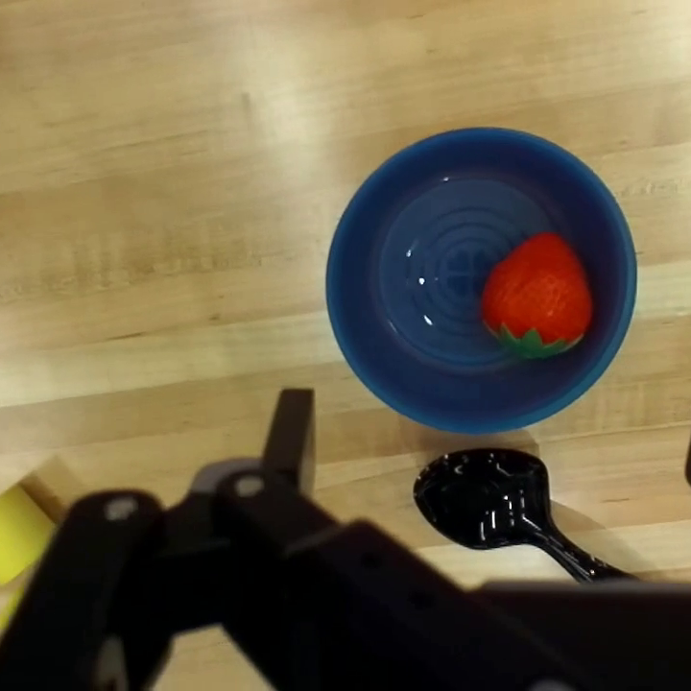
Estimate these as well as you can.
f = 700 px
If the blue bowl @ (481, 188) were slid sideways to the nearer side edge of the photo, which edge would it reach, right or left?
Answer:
right
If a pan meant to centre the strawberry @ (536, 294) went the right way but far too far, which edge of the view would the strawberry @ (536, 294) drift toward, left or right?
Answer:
left
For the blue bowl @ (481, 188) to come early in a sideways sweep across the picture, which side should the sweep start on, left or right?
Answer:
right
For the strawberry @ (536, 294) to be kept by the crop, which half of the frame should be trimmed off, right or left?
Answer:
left
